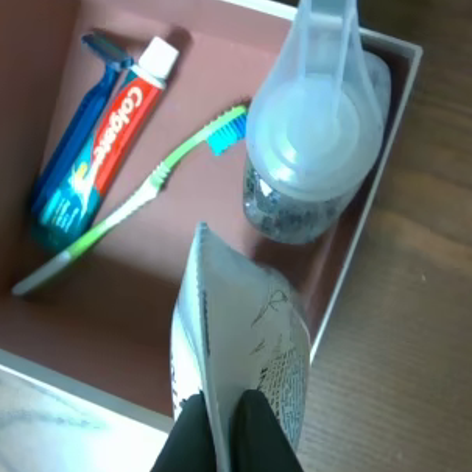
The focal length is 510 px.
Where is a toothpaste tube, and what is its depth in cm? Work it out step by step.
Position in the image: (69, 209)
Edge pixels: (49, 243), (171, 47)
Apparent size = √((171 − 49)² + (243 − 47)²) = 231 px
True size ≈ 13.9 cm
Distance from the camera = focal length × true size / apparent size = 510 × 13.9 / 231 = 30.7 cm
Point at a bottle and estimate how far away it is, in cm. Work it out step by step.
Position in the image: (318, 111)
Edge pixels: (258, 92), (383, 120)
Apparent size = √((383 − 258)² + (120 − 92)²) = 128 px
True size ≈ 3.3 cm
Distance from the camera = focal length × true size / apparent size = 510 × 3.3 / 128 = 13.1 cm
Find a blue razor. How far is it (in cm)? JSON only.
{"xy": [117, 61], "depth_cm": 27.9}
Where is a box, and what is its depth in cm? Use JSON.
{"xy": [80, 337], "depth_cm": 29.6}
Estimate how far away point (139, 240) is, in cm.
31.4
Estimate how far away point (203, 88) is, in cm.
29.4
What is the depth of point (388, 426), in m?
0.307
